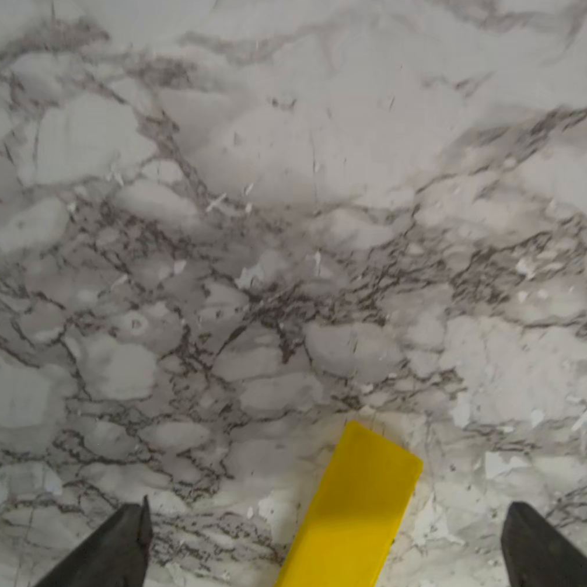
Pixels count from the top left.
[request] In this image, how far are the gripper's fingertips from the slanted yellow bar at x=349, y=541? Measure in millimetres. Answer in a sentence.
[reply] The slanted yellow bar at x=349, y=541 sits 51 millimetres from the gripper's fingertips.
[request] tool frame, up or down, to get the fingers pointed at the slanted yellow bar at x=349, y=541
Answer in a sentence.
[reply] For pointing at the slanted yellow bar at x=349, y=541, the required vertical shift in the tool frame is down.
